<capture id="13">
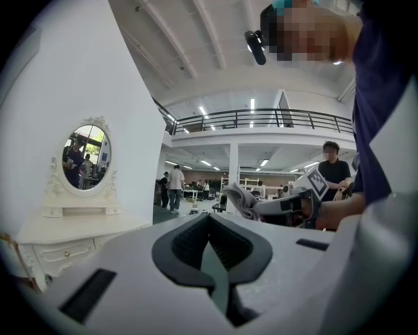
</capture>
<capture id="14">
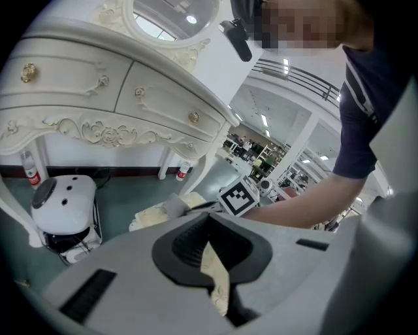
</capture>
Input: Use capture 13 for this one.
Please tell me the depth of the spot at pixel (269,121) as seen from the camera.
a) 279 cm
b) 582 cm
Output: a
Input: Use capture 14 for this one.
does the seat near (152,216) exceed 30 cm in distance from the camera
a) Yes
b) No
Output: b
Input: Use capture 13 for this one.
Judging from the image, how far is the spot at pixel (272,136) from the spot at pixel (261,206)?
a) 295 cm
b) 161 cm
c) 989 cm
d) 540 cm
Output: a
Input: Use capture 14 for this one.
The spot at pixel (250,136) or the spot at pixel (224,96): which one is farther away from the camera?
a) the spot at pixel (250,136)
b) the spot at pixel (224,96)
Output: a
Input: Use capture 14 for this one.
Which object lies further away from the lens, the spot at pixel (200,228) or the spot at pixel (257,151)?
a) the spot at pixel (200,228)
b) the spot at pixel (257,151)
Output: b
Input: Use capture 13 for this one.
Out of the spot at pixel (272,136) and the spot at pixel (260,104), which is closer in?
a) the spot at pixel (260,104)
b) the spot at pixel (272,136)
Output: b
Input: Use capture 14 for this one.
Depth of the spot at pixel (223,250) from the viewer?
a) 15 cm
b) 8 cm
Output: b
